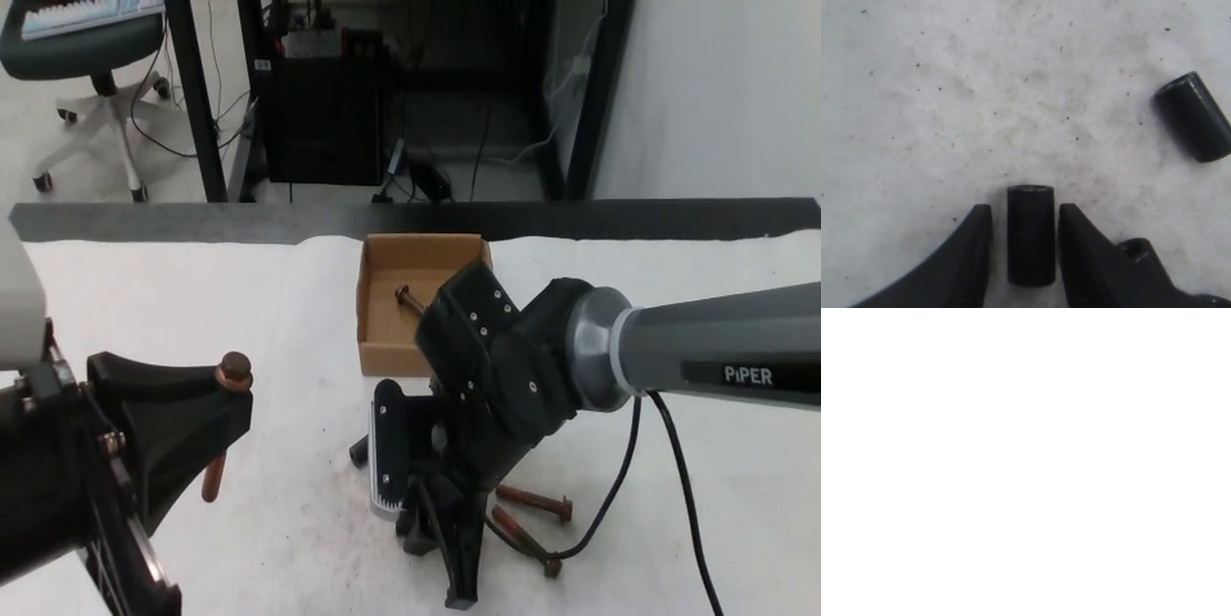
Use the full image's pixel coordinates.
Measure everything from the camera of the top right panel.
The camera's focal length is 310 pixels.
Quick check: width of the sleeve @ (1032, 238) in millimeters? 17
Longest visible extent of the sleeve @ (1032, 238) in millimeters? 34
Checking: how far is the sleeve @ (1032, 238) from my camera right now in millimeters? 108
